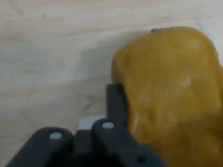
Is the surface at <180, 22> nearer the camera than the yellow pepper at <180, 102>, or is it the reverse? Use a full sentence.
Depth-wise, of the surface at <180, 22> and the yellow pepper at <180, 102>, the nearer is the yellow pepper at <180, 102>.

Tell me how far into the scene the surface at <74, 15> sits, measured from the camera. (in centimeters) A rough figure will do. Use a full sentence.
From where the picture was taken, the surface at <74, 15> is about 21 cm away.

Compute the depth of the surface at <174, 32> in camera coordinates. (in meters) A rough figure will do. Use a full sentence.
The depth of the surface at <174, 32> is 0.19 m.

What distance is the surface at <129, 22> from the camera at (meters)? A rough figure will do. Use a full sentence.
The surface at <129, 22> sits 0.21 m from the camera.

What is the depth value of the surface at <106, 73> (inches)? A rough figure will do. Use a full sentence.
The z-distance from the camera to the surface at <106, 73> is 8 in.

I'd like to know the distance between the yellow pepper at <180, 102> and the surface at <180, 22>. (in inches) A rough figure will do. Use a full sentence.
The estimated distance from the surface at <180, 22> to the yellow pepper at <180, 102> is 2 in.

